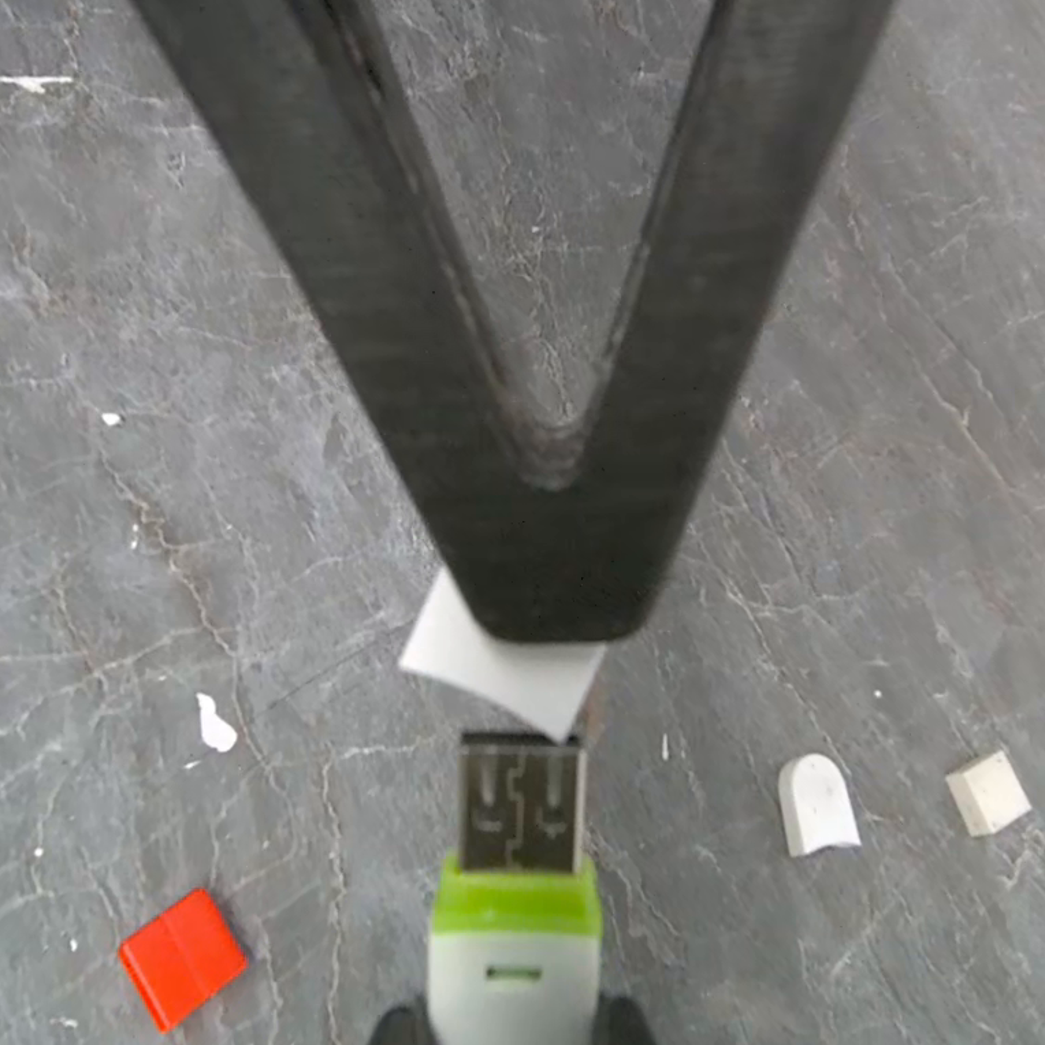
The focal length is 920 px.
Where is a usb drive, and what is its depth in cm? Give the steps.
Location: (510, 963)
Opposite edges: (428, 1006), (594, 1014)
Apparent size = sqrt((594 - 428)^2 + (1014 - 1006)^2) = 166 px
Real size: about 1.6 cm
Depth = focal length * real size / apparent size = 920 * 1.6 / 166 = 8.9 cm
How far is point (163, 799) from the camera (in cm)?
17.6
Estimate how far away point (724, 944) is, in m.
0.21
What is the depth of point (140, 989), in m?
0.16
